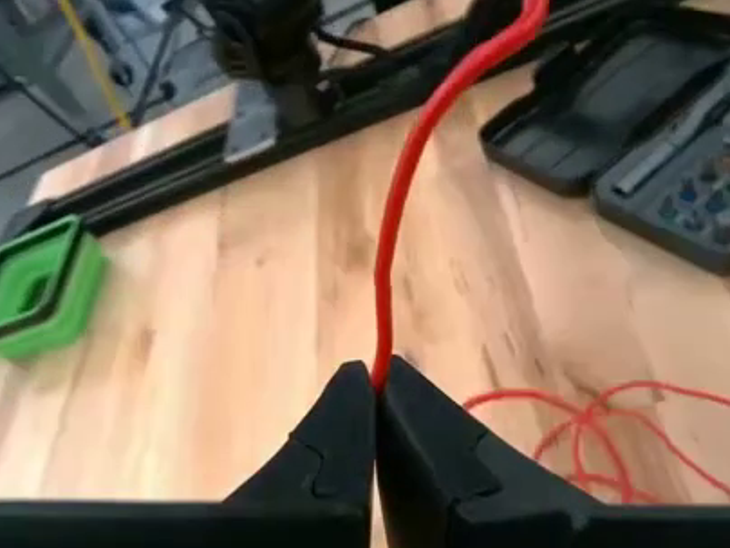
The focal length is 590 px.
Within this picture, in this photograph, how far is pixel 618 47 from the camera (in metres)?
0.428

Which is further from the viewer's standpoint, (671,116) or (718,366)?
(671,116)

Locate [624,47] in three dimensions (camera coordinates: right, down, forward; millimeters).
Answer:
(181, -159, 427)

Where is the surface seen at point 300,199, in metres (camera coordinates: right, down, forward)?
(-0.053, -0.060, 0.478)

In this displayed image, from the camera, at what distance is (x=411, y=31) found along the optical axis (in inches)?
22.04

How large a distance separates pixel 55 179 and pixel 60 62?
2173 millimetres

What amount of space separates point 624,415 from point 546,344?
0.173 ft

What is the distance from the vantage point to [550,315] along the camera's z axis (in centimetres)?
32.4

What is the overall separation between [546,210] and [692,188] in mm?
81

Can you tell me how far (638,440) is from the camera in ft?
0.880

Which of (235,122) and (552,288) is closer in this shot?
(552,288)

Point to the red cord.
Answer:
(376, 360)

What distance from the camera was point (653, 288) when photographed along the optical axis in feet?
1.019

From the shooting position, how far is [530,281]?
343mm

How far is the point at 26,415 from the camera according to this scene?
0.449 meters

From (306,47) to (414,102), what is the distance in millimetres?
98

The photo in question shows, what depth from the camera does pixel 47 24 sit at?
8.251 feet

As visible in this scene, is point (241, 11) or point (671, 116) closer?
point (671, 116)
